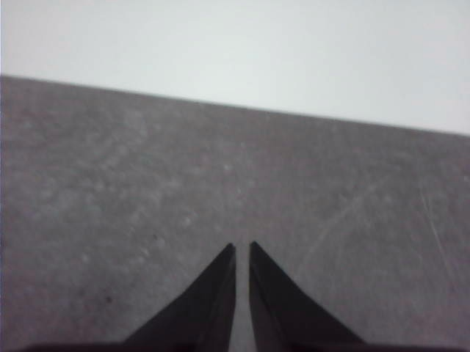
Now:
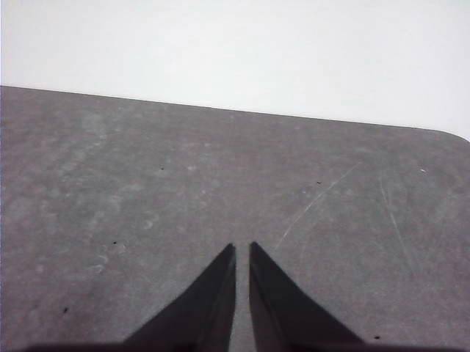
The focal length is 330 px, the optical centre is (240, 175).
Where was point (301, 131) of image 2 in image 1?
[337, 133]
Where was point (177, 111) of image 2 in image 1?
[213, 110]
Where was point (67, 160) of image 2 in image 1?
[110, 155]
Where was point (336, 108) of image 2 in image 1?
[375, 110]
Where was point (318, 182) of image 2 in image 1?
[355, 186]
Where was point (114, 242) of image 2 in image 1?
[155, 236]
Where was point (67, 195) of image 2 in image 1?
[110, 189]
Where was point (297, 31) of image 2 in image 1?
[338, 32]
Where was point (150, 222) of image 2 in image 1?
[188, 219]
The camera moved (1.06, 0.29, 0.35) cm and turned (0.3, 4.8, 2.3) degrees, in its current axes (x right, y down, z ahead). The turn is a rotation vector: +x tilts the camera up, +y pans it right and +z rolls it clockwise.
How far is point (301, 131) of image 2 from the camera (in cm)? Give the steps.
In image 1: (337, 133)
Lens distortion: small
Corrected for the turn = (337, 133) rotated by (-0.3, -4.8, -2.3) degrees = (306, 132)
Parallax in x = 306 - 301 = 5 px, too small to triangulate
Estimated depth ~ 66.2 cm
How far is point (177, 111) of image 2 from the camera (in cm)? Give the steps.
In image 1: (213, 110)
Lens distortion: small
Corrected for the turn = (213, 110) rotated by (-0.3, -4.8, -2.3) degrees = (182, 113)
Parallax in x = 182 - 177 = 5 px, too small to triangulate
Estimated depth ~ 67.7 cm
